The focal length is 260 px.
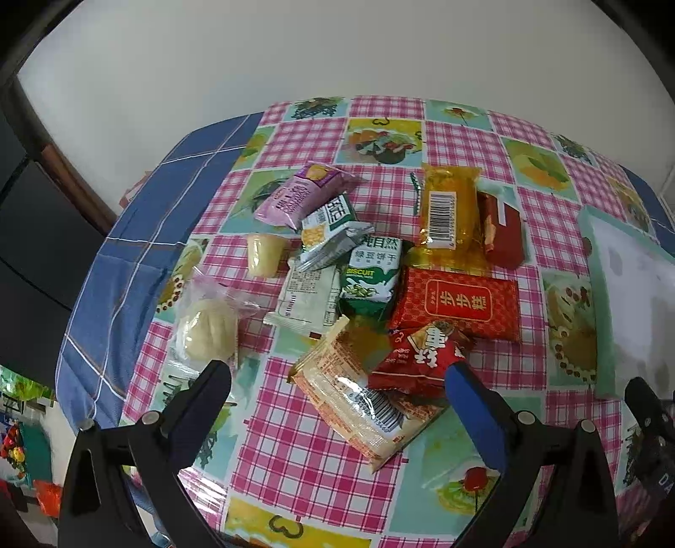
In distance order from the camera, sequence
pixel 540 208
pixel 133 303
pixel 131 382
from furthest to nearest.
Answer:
pixel 133 303, pixel 540 208, pixel 131 382

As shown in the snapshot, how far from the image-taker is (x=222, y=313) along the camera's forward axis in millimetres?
199

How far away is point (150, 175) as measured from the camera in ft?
1.46

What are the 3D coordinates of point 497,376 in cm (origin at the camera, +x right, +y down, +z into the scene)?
(12.9, 6.9, 17.1)

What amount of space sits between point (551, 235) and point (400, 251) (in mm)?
195

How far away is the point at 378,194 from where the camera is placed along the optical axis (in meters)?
0.28

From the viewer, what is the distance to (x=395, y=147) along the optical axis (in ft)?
1.01

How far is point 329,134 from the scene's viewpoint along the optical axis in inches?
13.58

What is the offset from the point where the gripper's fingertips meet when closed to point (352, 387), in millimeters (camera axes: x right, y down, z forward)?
(10, 25, 20)

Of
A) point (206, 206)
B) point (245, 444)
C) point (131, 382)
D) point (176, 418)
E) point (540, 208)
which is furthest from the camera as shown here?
point (206, 206)

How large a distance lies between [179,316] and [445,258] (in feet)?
0.91

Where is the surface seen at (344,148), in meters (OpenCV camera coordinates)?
(0.012, -0.196, 0.322)

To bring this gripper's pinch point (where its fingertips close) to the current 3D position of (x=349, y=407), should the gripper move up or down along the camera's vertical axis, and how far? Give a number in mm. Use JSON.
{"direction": "down", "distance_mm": 37}

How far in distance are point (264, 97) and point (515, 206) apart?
51.2cm

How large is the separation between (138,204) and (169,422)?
0.53 m

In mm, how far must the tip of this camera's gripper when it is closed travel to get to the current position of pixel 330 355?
35

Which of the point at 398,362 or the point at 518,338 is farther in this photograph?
the point at 518,338

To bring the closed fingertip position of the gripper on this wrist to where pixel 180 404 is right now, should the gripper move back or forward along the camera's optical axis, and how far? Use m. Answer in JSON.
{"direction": "back", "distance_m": 0.062}

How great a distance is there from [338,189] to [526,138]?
339mm

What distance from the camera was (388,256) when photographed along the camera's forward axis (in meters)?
0.21

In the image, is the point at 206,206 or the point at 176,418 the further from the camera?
the point at 206,206

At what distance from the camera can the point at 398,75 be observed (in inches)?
12.97

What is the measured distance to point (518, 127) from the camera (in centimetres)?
29.8

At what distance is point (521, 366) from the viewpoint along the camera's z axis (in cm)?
16.9

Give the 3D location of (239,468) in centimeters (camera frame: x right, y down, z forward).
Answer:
(-7.7, 14.2, 16.0)

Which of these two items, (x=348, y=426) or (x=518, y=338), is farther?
(x=518, y=338)

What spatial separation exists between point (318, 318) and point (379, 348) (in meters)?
0.05
